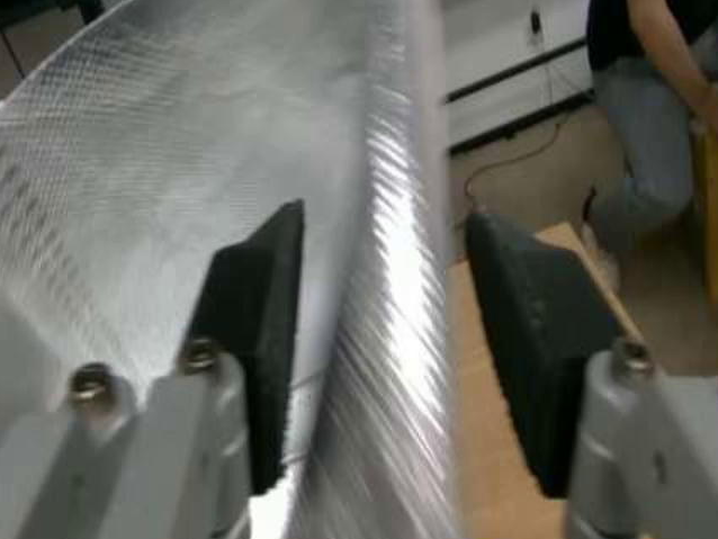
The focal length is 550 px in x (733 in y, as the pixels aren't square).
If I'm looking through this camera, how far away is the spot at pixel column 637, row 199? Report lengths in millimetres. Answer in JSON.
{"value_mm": 1523}

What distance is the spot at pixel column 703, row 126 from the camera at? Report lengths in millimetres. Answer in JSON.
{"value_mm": 1426}

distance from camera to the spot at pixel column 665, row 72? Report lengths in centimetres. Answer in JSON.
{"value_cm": 138.7}

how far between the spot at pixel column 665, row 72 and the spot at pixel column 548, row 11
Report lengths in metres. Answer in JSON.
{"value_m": 1.319}

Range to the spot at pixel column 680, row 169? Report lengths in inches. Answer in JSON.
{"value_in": 57.3}

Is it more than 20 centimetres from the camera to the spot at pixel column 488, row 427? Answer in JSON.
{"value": true}

